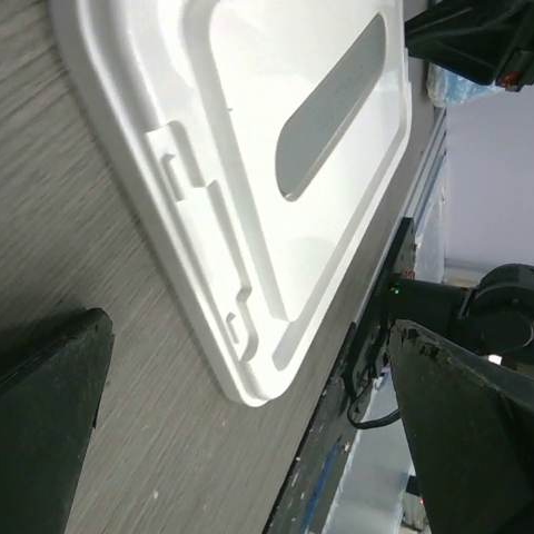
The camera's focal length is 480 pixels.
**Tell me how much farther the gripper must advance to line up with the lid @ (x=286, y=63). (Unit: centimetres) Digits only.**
12.4

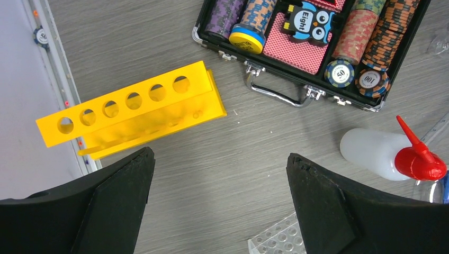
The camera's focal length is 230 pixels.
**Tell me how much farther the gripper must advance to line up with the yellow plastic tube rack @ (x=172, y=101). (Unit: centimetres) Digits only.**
12.7

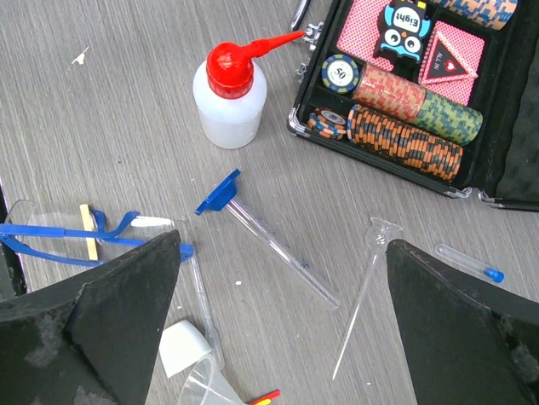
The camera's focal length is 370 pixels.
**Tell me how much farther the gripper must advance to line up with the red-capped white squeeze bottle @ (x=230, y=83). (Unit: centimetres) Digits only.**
14.1

